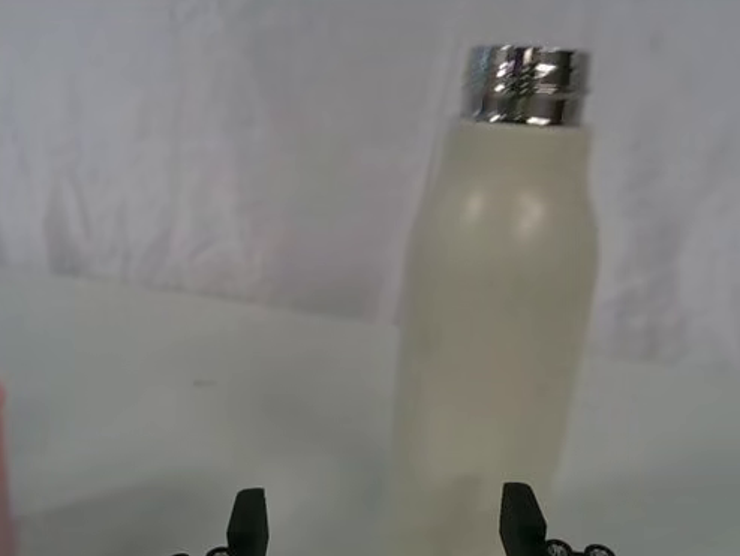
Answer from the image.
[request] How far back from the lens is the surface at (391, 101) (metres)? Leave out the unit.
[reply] 0.563
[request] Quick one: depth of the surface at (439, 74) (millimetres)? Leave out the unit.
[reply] 546
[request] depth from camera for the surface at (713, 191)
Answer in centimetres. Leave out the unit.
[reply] 51.9
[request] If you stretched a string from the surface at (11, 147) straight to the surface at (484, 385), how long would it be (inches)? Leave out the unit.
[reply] 27.3
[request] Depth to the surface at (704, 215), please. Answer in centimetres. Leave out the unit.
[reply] 52.6
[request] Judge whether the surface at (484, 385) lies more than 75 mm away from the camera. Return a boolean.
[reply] True
